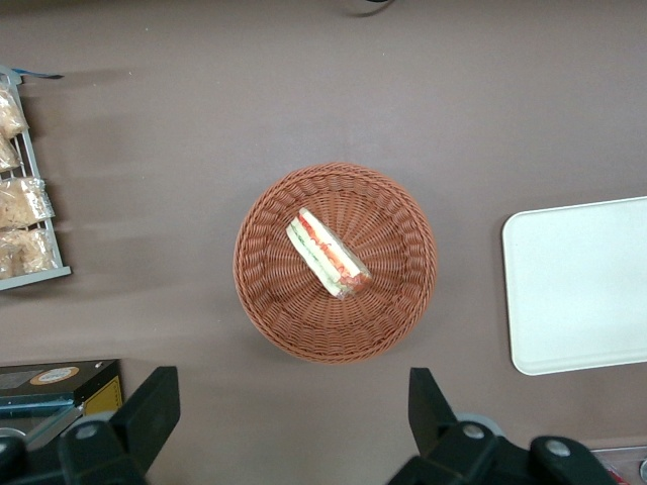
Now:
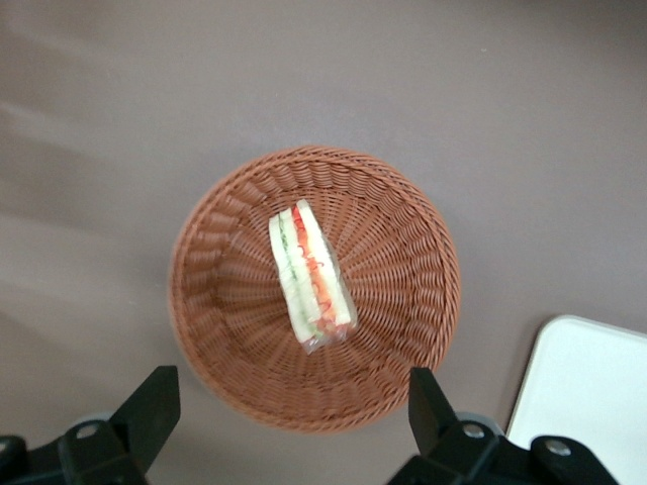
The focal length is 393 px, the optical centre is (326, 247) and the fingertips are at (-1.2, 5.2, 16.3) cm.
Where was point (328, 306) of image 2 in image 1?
[343, 267]
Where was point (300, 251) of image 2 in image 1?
[313, 241]
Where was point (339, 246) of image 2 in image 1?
[338, 228]
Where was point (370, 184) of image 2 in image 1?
[342, 179]
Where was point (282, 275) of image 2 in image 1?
[308, 261]
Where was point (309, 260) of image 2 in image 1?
[321, 245]
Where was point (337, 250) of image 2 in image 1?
[338, 231]
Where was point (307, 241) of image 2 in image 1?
[315, 234]
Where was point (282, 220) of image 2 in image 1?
[294, 226]
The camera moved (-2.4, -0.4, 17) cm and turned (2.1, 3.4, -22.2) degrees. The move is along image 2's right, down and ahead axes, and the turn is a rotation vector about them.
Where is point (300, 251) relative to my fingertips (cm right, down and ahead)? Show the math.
In image 1: (313, 241)
Lens distortion: small
With the camera's turn undone = (313, 241) rotated by (-2.1, -3.4, 22.2) degrees = (291, 246)
Shift in x = 291 - 300 = -9 px, too small to triangulate
Estimated depth ≈ 36.4 cm
Right of the camera = (x - centre x) × depth / focal length = (300 - 326) × 36.4 / 393 = -2.4 cm
Down from the camera = (y - centre y) × depth / focal length = (251 - 247) × 36.4 / 393 = 0.4 cm
From the fingertips = (right, down, depth) - fingertips = (-2.4, 0.4, 36.4) - (-1.2, 5.2, 16.3) = (-1.2, -4.8, 20.1) cm
If I closed now, would that point be between the fingertips? no
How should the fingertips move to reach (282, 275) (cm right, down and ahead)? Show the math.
In image 1: (308, 261)
Lens distortion: small
With the camera's turn undone = (308, 261) rotated by (-2.1, -3.4, 22.2) degrees = (278, 263)
Shift in y = 263 - 275 = -12 px
Pixels from centre = 263 - 247 = 16 px
Depth = (focal length × move down - pixels from centre × move ahead) / shift = (393 × (-0.4) - 16 × 17) / (-12) = (-157.2 - 272) / (-12) = -429.2 / (-12) = 35.8 cm
Right of the camera = (x - centre x) × depth / focal length = (282 - 326) × 35.8 / 393 = -4.0 cm
Down from the camera = (y - centre y) × depth / focal length = (275 - 247) × 35.8 / 393 = 2.6 cm
From the fingertips = (right, down, depth) - fingertips = (-4.0, 2.6, 35.8) - (-1.2, 5.2, 16.3) = (-2.8, -2.6, 19.5) cm
If I closed now, would that point be between the fingertips? no
